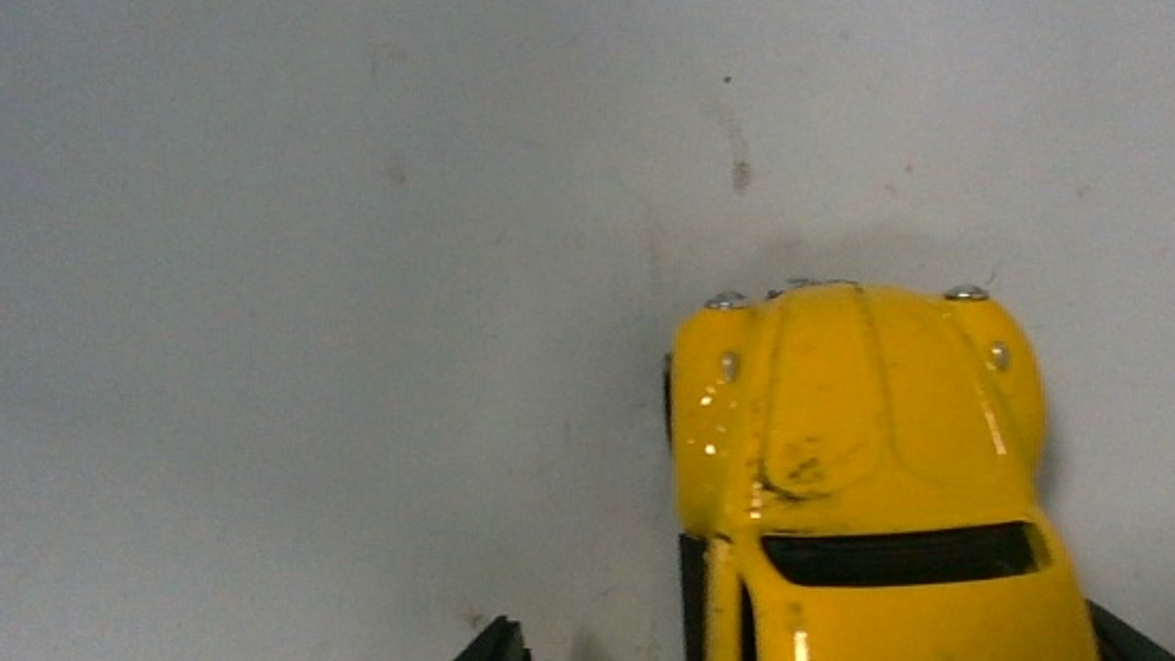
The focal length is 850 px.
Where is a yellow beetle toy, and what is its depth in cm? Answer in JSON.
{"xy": [896, 621], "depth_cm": 8.3}
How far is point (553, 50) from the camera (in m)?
0.14
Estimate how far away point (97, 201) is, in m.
0.13
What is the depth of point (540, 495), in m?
0.12
